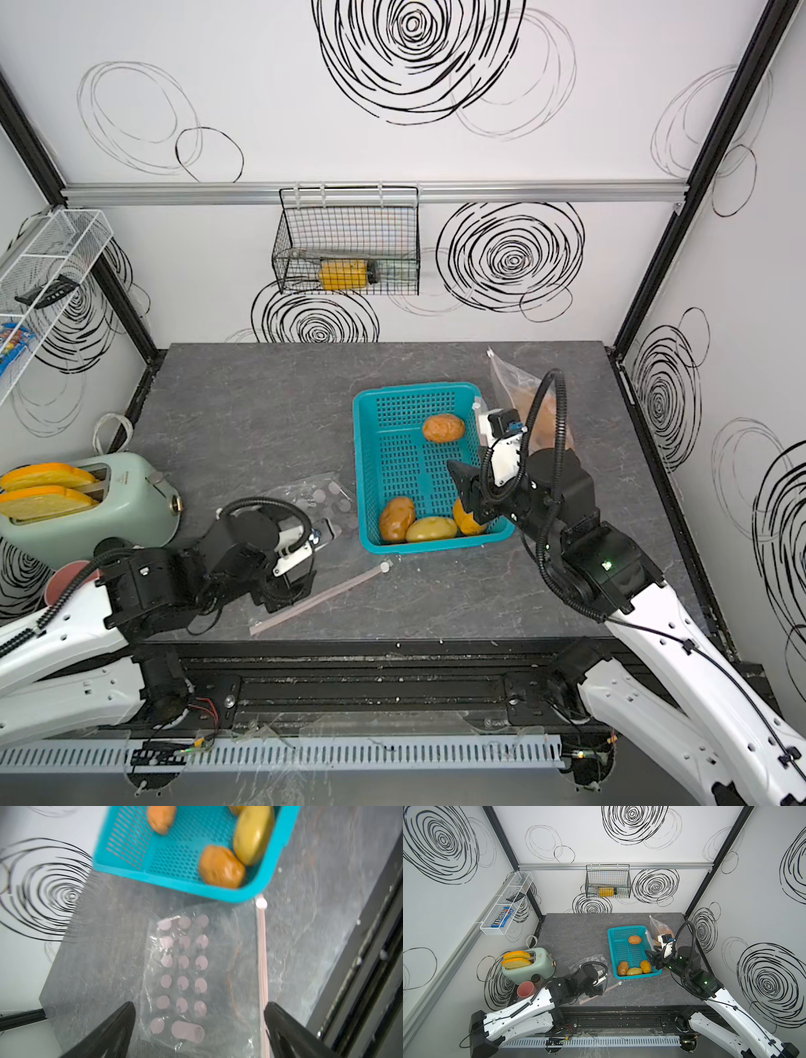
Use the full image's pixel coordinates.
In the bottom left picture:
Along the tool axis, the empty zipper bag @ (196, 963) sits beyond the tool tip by 15 cm.
